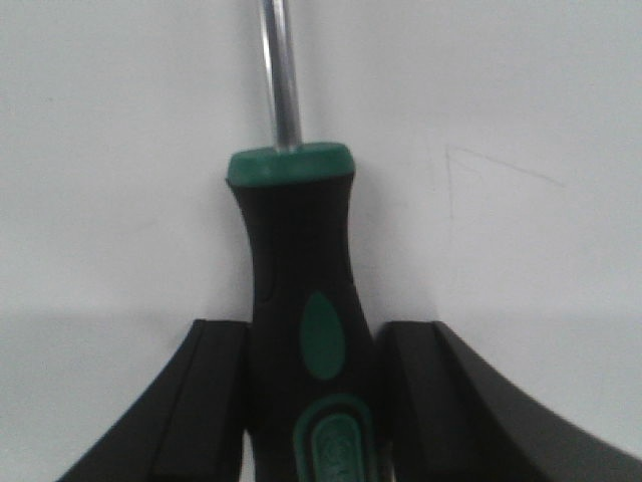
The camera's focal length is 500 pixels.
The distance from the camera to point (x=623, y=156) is 11.8 centimetres.
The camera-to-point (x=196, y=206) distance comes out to 12.2 centimetres.
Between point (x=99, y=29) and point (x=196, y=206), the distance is 4.5 centimetres.
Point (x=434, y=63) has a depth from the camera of 11.3 centimetres.
